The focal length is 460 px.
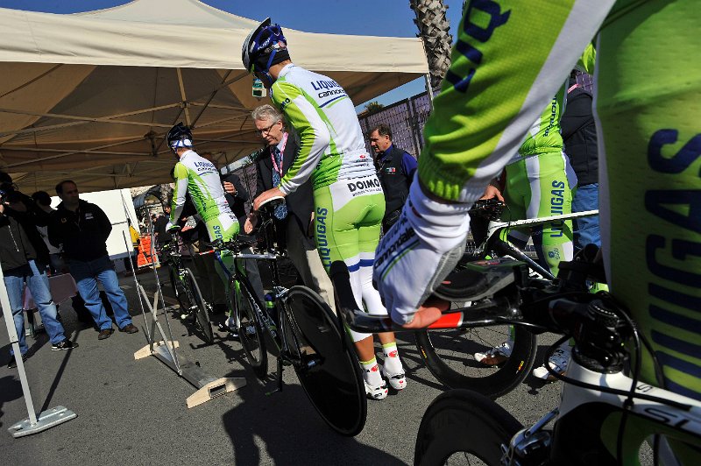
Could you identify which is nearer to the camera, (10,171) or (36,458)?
(36,458)

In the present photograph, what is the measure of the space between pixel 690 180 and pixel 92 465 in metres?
3.37

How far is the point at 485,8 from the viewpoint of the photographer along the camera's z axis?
616mm

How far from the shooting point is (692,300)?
2.09 feet

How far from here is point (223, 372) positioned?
402 cm

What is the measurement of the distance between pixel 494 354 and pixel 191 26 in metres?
4.05

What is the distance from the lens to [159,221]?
911cm

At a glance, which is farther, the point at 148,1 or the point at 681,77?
the point at 148,1

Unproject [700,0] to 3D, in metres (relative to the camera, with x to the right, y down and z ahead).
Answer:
(0.45, -0.30, 0.60)

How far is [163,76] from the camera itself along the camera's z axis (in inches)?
288

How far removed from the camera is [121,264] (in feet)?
65.3

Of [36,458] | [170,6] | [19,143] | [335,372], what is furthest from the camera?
[19,143]

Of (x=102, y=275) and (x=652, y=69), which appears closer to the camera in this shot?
(x=652, y=69)

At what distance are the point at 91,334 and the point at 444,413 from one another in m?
6.93

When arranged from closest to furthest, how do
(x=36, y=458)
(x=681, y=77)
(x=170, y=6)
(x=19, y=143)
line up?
(x=681, y=77)
(x=36, y=458)
(x=170, y=6)
(x=19, y=143)

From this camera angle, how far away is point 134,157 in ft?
29.2

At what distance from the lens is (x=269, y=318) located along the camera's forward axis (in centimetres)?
311

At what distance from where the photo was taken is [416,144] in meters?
8.08

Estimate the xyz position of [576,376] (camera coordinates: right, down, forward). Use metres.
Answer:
(0.38, 0.24, 0.79)

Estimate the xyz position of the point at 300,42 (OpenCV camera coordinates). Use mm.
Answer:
(-536, -2027, 4910)

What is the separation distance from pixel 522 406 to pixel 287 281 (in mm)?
1658

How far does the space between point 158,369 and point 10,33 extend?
308 centimetres

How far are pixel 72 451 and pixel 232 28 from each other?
4.10m
